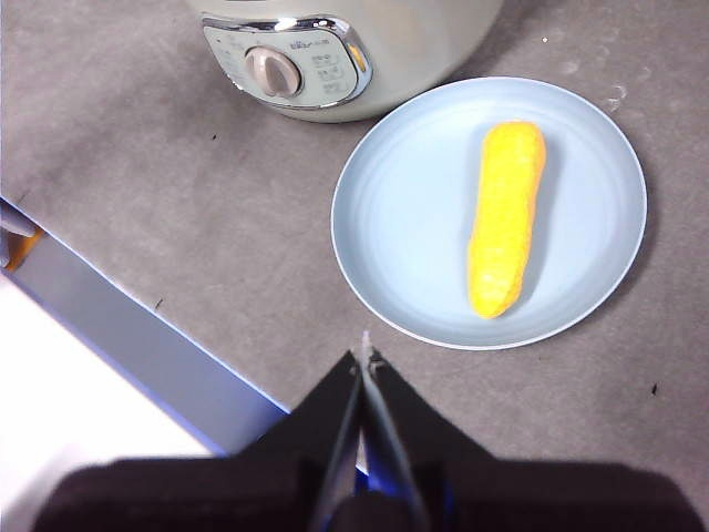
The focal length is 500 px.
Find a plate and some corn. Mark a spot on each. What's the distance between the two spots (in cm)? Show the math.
Plate: pixel (388, 198), depth ≈ 36.5 cm
Corn: pixel (505, 217), depth ≈ 30.3 cm
Offset in the image plane ≈ 7.1 cm
Depth offset = 36.5 - 30.3 = 6.2 cm
Total distance = √(offset in the image plane² + depth offset²) = √(7.1² + 6.2²) = 9.4 cm
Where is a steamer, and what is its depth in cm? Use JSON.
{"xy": [332, 55], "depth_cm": 31.5}
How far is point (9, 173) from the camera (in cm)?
51.2
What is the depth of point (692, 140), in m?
0.33
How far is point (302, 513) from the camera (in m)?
0.06
